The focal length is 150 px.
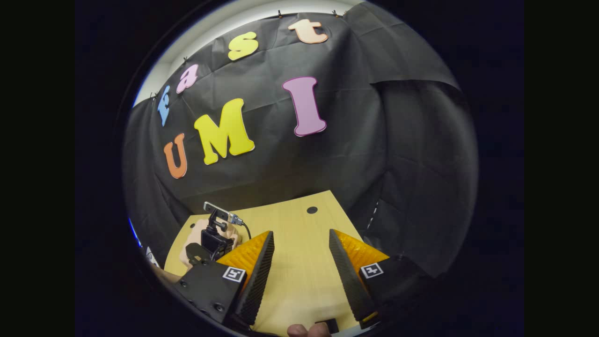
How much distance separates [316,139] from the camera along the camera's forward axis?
0.750 m

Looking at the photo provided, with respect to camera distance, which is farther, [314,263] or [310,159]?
[310,159]

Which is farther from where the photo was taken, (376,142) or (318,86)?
(376,142)

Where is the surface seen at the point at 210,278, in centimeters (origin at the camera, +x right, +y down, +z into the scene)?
(-5.3, 6.6, 6.4)

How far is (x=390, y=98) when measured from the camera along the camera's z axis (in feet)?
2.109

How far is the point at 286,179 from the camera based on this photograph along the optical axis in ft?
2.780

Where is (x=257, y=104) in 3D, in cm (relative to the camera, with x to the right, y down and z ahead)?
(-18.9, -43.2, 63.9)

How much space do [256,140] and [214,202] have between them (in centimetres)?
54.6

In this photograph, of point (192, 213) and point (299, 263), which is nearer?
point (299, 263)

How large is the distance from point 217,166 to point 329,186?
2.185 ft

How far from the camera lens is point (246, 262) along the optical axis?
3.88 inches

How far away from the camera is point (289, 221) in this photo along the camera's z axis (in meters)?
0.759

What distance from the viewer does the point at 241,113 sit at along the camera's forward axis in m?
0.657

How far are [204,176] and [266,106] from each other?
1.923 ft

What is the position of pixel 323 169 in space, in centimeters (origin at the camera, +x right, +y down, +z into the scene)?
(14.8, -8.7, 83.7)

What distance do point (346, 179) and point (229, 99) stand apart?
82.7cm

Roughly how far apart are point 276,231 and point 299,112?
0.662m

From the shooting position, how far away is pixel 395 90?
578mm

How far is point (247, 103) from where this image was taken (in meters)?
0.635

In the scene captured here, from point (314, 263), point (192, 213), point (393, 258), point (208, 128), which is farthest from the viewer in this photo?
point (192, 213)

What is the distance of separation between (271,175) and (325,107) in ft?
1.619

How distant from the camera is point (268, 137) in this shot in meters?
0.712

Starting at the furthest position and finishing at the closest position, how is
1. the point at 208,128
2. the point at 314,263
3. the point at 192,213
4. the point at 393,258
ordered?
the point at 192,213 → the point at 208,128 → the point at 314,263 → the point at 393,258
